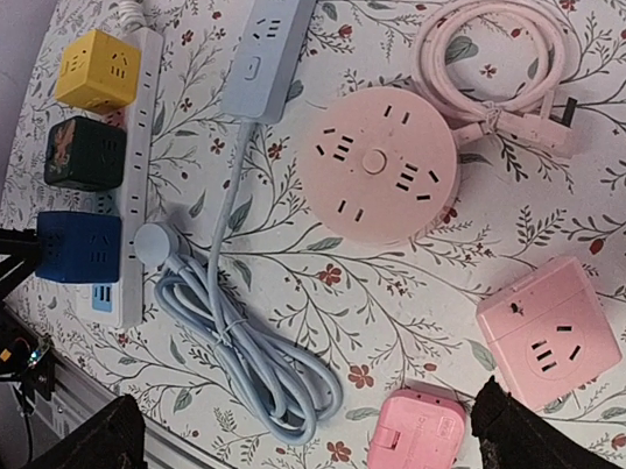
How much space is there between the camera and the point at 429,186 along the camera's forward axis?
0.222m

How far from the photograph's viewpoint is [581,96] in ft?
0.683

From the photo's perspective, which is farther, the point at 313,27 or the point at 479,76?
the point at 313,27

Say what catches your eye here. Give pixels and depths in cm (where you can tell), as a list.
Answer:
- flat pink square plug (415, 441): 22.5 cm
- round pink socket hub (377, 164): 23.5 cm
- pink cube adapter (546, 346): 16.2 cm
- coiled cable (234, 333)

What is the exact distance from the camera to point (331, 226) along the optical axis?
24.6 cm

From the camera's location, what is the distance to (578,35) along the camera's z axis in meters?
0.207

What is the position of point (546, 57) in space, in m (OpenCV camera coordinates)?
(0.154, -0.114, 0.211)

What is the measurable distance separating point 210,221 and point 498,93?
0.789 ft

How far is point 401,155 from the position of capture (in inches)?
9.02

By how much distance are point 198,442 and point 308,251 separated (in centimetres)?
20.4

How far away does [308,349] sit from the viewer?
27.8cm

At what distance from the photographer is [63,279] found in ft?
0.891

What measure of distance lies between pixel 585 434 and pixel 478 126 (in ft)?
0.694

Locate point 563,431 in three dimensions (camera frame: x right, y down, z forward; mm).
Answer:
(161, 128, 200)

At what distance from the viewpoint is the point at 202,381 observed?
316 mm

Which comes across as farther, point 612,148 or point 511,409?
point 612,148

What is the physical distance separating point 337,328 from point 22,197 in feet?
1.678

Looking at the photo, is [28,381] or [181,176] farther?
[28,381]
